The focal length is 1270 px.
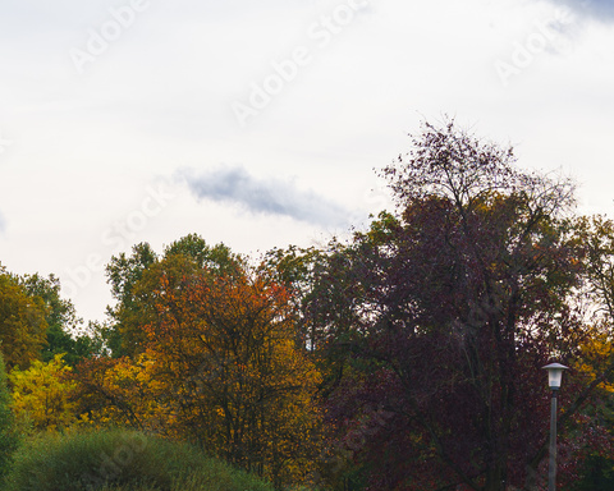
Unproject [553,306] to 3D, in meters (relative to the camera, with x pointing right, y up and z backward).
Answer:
(6.39, -1.60, -33.66)

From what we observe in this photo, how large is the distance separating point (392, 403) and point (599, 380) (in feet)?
21.1

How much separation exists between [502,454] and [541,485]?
2639 mm

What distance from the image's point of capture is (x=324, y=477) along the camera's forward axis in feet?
113

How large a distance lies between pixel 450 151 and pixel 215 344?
834cm

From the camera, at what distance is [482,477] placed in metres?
34.2

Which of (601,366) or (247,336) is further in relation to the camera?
(601,366)

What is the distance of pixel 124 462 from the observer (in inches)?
972

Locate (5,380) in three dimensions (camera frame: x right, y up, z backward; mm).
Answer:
(-12689, -5663, -52778)

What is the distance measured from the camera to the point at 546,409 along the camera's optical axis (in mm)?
33860

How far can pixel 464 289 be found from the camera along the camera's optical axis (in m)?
32.3

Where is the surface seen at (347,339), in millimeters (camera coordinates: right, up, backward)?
(1053, -2468, -33472)

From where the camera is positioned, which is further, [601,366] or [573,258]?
[601,366]

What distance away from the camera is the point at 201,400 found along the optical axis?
30.0 m

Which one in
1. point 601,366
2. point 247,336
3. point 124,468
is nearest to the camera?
point 124,468

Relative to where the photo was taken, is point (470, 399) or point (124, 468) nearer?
point (124, 468)

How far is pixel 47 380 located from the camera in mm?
62642

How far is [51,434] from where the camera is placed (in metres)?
28.3

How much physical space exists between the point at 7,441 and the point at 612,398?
24751mm

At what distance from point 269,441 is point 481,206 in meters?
8.66

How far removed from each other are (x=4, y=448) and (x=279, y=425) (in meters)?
23.9

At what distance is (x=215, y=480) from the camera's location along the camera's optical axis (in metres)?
25.5

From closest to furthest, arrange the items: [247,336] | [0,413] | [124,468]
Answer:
[124,468], [247,336], [0,413]
